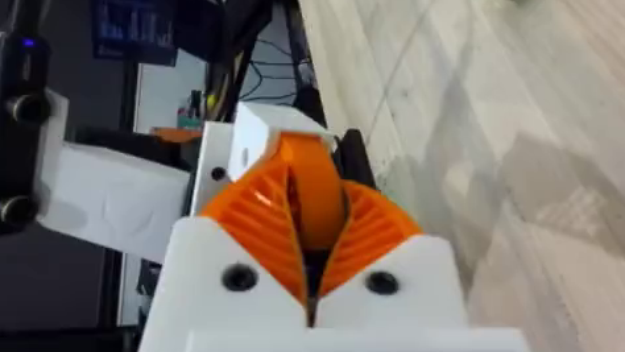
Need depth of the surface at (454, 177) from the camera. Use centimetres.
36.8 cm
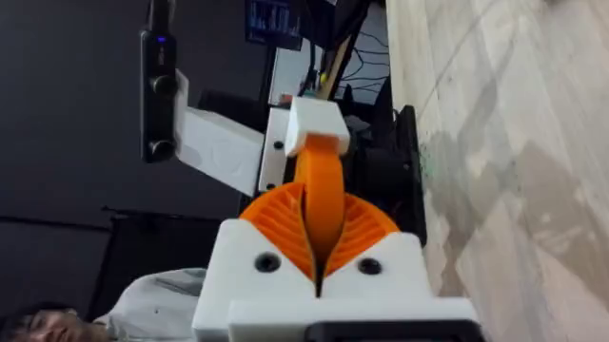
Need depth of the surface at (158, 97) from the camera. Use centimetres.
31.6 cm
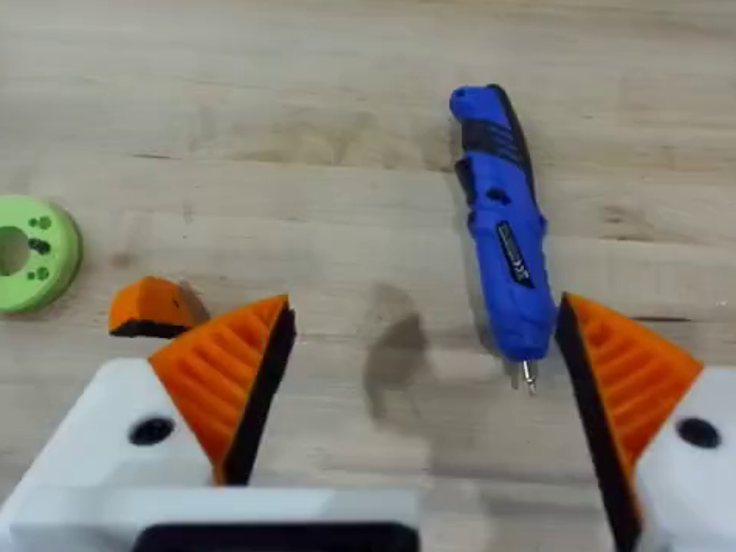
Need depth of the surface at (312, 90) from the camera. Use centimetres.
46.0 cm
